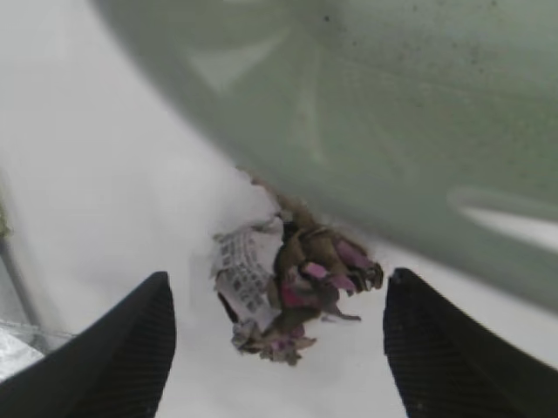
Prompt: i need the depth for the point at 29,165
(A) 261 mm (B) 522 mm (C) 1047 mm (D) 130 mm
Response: D

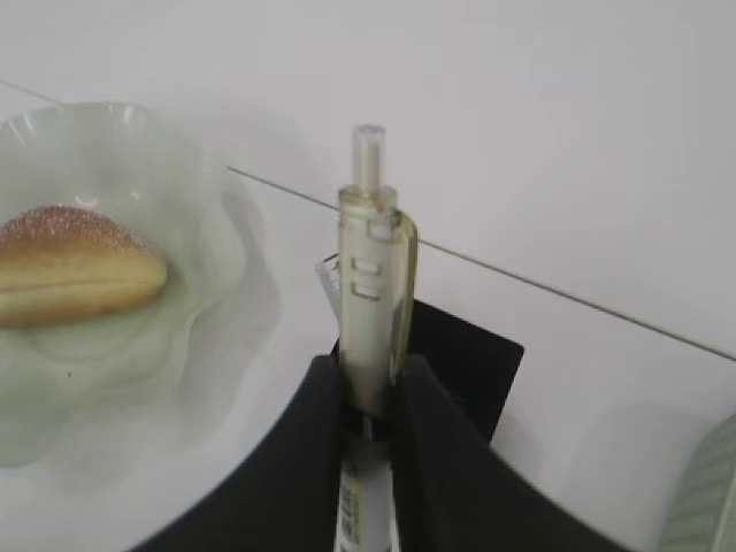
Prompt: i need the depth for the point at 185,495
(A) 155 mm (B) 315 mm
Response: B

